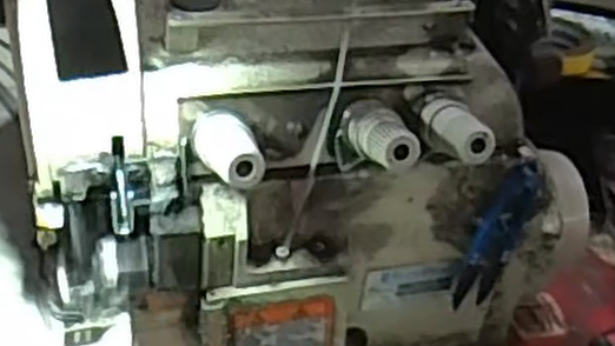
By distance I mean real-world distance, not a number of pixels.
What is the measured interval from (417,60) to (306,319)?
13.6 centimetres

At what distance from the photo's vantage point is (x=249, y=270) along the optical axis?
429 millimetres

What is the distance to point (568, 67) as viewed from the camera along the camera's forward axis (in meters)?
0.715

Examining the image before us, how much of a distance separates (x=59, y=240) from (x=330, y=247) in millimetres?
125

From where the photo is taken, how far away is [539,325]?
57.0 cm

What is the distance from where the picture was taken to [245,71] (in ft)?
1.305

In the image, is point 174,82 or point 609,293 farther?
point 609,293

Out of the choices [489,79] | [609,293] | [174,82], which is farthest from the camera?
[609,293]

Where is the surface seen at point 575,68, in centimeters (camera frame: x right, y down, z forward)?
(20.8, -8.1, 71.3)

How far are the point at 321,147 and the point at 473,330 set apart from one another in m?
0.190

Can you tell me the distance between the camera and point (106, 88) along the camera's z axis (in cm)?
37.9

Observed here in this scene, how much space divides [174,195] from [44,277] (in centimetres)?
7.5

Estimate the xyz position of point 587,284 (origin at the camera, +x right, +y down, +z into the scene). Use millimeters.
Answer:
(184, 73, 605)

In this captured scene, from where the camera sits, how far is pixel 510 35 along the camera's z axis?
48.5 centimetres

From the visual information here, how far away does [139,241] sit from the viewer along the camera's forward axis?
0.409 m

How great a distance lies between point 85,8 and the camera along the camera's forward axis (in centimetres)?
31.4

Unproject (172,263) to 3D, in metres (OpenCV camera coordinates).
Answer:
(-0.060, 0.040, 0.413)

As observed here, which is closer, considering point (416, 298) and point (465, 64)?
point (465, 64)

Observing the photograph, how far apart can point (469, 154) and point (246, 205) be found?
3.99 inches

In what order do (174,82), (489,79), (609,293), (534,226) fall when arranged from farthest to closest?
1. (609,293)
2. (534,226)
3. (489,79)
4. (174,82)

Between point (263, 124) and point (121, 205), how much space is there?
6.9 centimetres

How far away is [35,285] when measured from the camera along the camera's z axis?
1.373 feet

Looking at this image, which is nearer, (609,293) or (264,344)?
(264,344)
